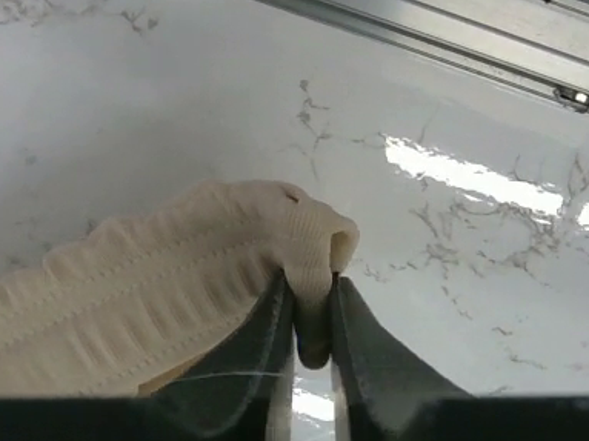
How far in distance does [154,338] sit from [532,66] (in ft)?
0.50

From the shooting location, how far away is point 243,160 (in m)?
0.20

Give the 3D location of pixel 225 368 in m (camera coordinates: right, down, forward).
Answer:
(-0.010, 0.022, 0.091)

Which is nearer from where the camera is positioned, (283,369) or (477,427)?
(477,427)

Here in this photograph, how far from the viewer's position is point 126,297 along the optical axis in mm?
176

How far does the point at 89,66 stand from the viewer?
7.62 inches

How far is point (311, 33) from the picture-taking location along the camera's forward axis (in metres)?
0.19

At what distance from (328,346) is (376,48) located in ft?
0.33

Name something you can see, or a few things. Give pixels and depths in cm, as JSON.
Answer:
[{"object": "trousers", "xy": [109, 298], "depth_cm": 17.7}]

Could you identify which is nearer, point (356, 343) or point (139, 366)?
point (356, 343)

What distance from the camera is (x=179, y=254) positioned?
0.17 meters

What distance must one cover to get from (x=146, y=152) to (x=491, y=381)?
13.9cm

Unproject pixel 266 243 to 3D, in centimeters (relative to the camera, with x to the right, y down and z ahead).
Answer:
(-0.7, 0.6, 16.6)

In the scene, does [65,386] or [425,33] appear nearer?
[65,386]

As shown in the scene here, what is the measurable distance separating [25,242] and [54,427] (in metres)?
0.19

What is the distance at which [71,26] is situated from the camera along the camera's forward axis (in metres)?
0.19

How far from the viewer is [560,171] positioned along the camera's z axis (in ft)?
0.62

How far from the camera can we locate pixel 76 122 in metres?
0.20
